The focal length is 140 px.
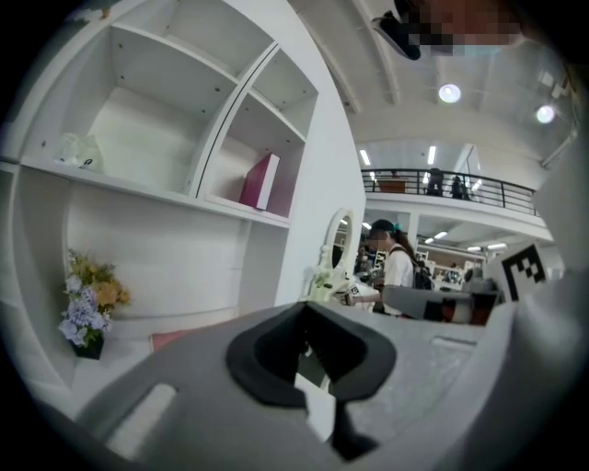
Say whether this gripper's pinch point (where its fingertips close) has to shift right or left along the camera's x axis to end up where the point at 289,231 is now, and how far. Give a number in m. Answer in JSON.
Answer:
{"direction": "left", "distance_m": 0.041}

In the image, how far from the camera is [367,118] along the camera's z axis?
2.886m

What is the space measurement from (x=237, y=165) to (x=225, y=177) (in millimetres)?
74

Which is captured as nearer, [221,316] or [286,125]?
[286,125]

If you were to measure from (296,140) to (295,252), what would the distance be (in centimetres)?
61.9

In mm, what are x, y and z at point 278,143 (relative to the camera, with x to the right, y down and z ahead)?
(-80, -346, 469)

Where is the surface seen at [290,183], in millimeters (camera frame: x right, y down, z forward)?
(-31, -172, 455)

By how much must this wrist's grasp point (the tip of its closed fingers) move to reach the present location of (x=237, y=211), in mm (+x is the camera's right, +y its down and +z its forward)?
(-154, -108, 201)

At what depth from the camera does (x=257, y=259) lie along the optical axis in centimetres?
54.0

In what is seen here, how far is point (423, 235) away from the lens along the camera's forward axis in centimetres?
309.4

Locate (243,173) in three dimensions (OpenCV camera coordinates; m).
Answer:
(-0.233, -0.252, 0.526)

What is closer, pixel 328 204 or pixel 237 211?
pixel 237 211

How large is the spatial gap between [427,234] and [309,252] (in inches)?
158.78

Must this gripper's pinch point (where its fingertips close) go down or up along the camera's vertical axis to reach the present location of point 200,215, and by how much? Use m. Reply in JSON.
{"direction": "up", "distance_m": 0.118}

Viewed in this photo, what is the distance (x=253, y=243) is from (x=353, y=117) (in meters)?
4.537

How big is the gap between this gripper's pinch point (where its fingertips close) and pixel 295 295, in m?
0.901

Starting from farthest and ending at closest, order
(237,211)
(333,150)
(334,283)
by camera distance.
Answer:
(334,283) → (333,150) → (237,211)

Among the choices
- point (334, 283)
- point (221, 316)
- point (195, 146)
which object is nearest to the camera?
point (195, 146)

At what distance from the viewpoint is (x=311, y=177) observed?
33.78 inches

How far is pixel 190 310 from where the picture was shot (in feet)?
1.394

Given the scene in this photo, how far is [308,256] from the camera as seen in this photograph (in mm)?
982

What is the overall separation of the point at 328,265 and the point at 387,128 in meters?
3.909

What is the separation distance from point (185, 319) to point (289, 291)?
60.3 centimetres

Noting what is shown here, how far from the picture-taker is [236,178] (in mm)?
508

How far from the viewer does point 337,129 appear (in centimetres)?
106.1

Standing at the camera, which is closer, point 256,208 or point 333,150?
point 256,208

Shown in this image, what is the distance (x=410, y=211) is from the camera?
9.417ft
